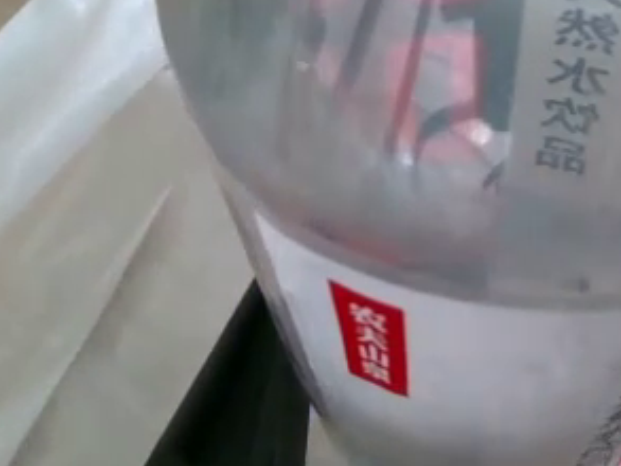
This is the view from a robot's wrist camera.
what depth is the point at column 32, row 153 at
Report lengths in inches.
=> 9 inches
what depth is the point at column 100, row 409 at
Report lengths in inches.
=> 9 inches
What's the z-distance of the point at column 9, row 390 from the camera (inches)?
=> 9 inches
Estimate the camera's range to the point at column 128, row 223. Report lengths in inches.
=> 10 inches
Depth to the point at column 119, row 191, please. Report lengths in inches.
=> 10 inches
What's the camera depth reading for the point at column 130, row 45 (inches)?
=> 10 inches
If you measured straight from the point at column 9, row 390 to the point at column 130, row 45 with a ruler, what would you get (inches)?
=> 5 inches
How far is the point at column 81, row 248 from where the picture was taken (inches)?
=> 9 inches
